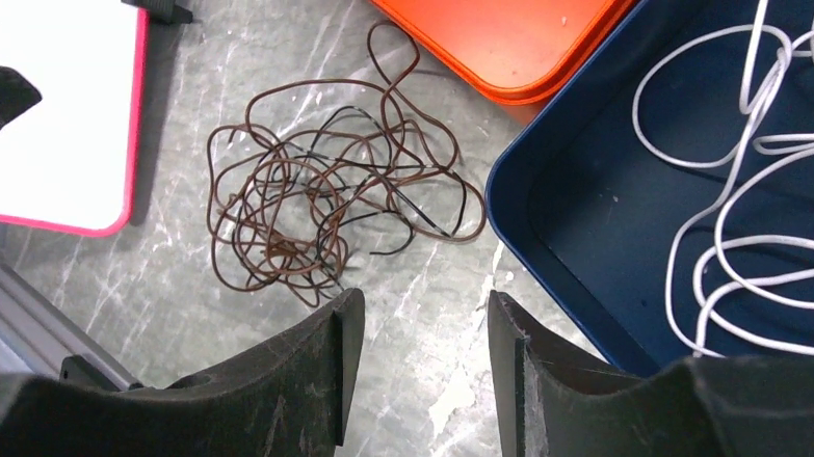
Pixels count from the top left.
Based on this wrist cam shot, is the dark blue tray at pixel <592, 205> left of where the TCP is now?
No
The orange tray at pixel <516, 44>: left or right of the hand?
It's right for the orange tray at pixel <516, 44>.
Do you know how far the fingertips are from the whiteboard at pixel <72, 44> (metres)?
0.324 metres away.
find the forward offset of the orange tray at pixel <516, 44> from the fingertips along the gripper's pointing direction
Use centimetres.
Still 12.3 centimetres.
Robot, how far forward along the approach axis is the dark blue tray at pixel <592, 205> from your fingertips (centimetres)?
Something like 5.5 centimetres.
